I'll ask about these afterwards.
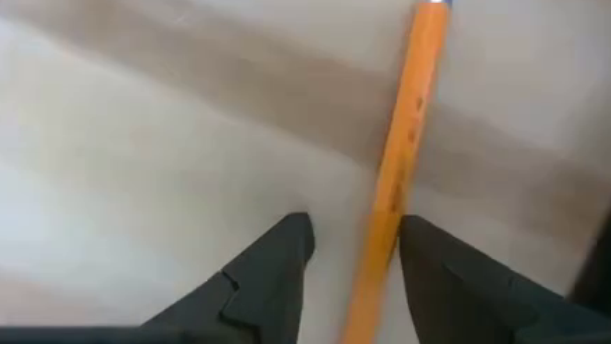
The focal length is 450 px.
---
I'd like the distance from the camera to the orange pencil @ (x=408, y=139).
around 0.103 m
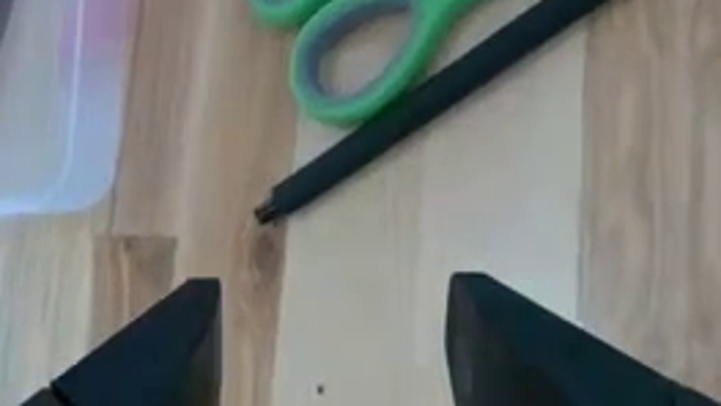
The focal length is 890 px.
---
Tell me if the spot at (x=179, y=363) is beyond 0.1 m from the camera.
no
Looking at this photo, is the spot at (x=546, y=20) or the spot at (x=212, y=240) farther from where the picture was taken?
the spot at (x=212, y=240)
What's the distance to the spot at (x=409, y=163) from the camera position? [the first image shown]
around 0.105 m
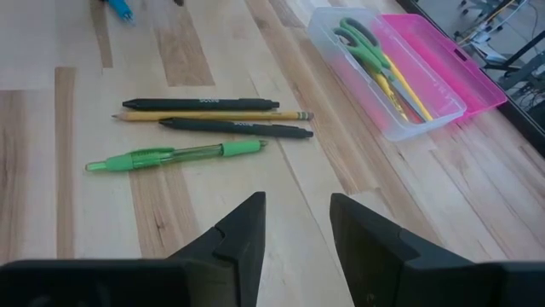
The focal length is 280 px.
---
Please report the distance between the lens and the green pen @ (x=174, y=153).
around 0.219 m
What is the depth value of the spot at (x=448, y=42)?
around 0.479 m
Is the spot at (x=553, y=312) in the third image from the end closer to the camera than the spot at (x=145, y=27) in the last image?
yes
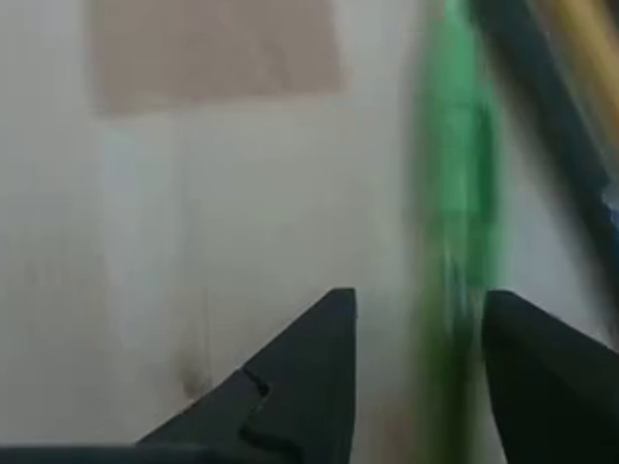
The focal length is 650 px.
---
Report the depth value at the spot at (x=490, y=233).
around 0.113 m
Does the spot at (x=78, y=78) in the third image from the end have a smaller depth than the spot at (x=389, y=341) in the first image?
no
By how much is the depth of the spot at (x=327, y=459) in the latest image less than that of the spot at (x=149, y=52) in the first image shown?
0.023 m
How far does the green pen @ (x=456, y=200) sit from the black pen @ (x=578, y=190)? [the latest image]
around 0.024 m
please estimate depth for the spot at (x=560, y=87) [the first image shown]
around 0.109 m
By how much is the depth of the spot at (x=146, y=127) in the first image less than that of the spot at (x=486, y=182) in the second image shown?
0.140 m
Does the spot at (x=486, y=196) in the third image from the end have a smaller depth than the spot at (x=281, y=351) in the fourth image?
no
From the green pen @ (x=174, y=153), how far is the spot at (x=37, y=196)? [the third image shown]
around 0.090 m
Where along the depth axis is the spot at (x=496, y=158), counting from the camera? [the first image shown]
around 0.112 m
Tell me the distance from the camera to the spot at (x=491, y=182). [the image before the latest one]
around 0.357 m
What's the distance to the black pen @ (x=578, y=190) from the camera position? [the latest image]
around 0.114 m
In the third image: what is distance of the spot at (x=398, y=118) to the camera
around 0.309 m
